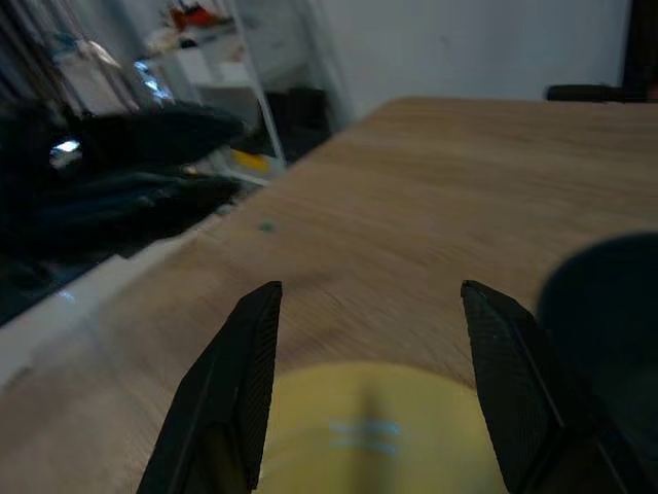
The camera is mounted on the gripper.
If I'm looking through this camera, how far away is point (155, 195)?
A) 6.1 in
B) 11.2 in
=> A)
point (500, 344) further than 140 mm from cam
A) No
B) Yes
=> A)
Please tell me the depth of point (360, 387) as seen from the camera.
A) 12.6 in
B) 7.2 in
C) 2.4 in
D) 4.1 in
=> B)
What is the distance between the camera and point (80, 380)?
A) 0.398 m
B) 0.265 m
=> B)
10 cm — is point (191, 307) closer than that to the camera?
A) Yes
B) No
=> B)
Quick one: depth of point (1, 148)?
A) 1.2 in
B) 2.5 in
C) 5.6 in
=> C)
